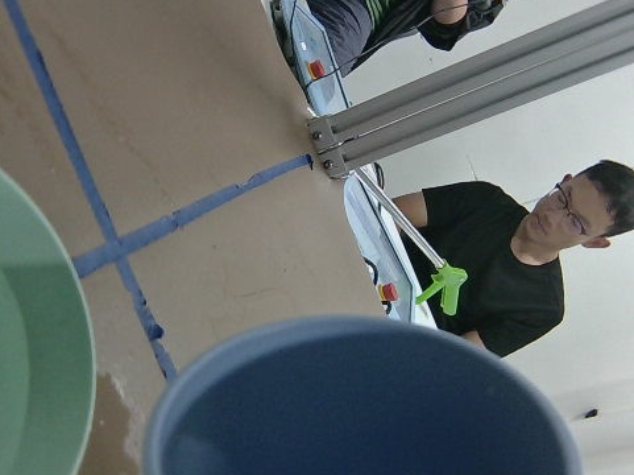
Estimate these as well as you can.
How much farther the spot at pixel <418, 309> is than the spot at pixel <253, 174> from the camera: 32.9 inches.
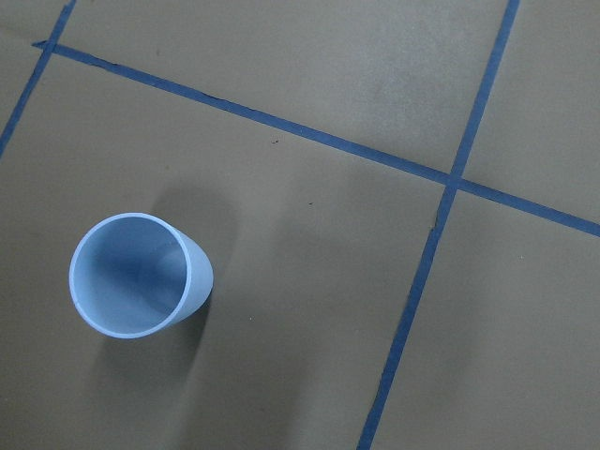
How much farther the spot at pixel <397, 28> is than the spot at pixel <498, 398> from the camera: 2.1 inches.
